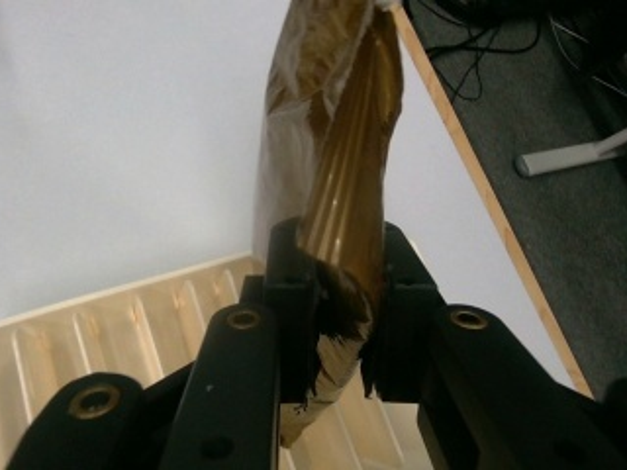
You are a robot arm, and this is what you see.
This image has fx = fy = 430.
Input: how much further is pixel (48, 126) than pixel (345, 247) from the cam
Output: Roughly 19.3 centimetres farther from the camera.
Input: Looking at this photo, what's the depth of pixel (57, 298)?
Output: Maybe 24.1 centimetres.
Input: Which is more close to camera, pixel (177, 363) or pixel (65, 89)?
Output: Looks like pixel (177, 363).
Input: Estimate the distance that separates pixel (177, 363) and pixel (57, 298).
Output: ~9.6 centimetres
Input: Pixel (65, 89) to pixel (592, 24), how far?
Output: Straight line: 197.2 centimetres.
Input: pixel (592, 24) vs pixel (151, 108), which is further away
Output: Pixel (592, 24) is farther.
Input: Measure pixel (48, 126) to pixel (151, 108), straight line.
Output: approx 6.9 centimetres
